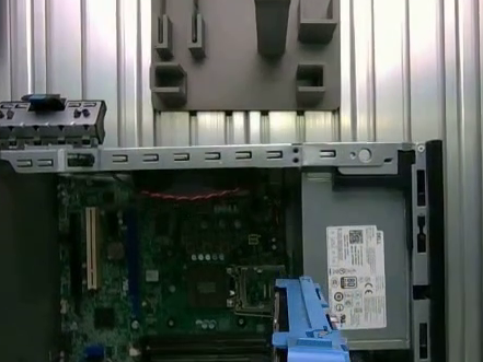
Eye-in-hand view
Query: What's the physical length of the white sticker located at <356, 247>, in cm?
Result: 7.6 cm
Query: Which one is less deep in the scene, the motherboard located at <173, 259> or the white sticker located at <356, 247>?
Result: the white sticker
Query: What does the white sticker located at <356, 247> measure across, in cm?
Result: 4.2 cm
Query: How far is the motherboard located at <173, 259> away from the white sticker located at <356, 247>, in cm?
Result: 22.2 cm
